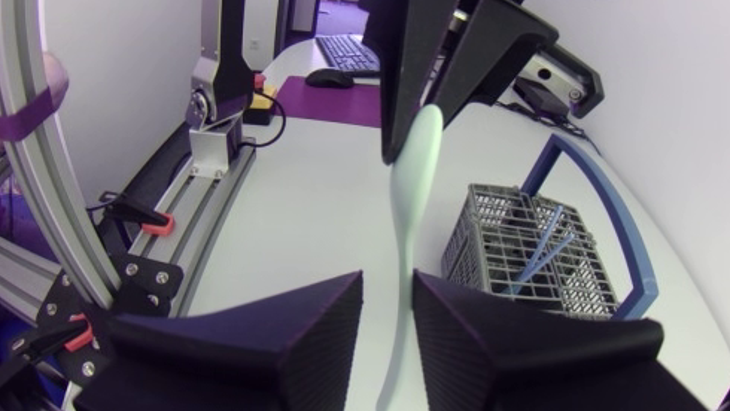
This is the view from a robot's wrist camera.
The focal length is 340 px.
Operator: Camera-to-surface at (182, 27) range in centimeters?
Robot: 163.2 cm.
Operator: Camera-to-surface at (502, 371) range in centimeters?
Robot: 3.9 cm.
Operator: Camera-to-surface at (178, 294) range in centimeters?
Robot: 29.5 cm.
